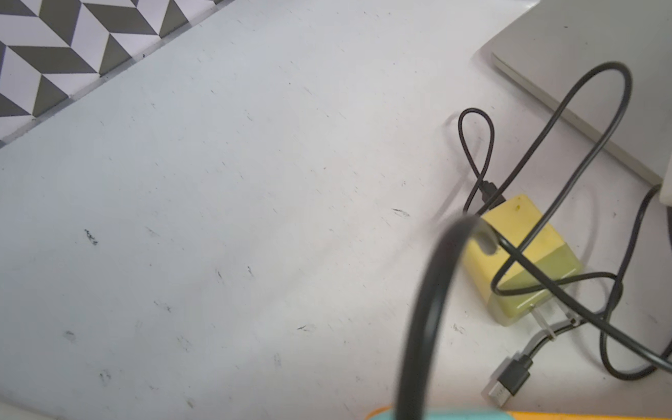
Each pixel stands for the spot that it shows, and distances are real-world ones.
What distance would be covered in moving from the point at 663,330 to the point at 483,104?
0.148m

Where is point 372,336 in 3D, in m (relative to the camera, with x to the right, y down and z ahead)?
(0.018, 0.058, 0.164)

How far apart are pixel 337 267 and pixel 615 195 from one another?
15.2cm

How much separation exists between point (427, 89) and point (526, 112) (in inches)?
2.52

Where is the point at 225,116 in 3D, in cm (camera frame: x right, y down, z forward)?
(-6.9, -5.7, 25.8)

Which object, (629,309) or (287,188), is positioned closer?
(629,309)

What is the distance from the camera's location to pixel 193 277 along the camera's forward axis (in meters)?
0.208

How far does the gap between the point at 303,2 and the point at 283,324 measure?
233 millimetres

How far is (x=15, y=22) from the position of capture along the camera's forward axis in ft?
0.927

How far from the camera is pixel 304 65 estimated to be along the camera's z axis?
26.2 cm

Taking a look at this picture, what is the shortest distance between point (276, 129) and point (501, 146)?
0.470ft

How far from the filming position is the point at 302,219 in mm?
204

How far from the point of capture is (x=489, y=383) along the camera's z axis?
0.451ft

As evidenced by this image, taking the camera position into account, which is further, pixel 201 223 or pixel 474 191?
pixel 201 223

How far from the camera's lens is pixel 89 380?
7.80 inches

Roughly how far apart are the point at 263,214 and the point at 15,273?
0.144 meters

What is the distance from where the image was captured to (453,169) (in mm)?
190

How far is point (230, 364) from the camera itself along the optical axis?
0.179 metres

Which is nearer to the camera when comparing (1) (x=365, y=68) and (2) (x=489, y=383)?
(2) (x=489, y=383)

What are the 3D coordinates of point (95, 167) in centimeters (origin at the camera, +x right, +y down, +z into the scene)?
(-14.8, -2.4, 26.6)

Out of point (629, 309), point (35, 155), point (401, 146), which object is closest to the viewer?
point (629, 309)

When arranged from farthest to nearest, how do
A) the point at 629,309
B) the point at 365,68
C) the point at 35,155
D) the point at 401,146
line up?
1. the point at 35,155
2. the point at 365,68
3. the point at 401,146
4. the point at 629,309

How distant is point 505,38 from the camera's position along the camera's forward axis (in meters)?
0.215
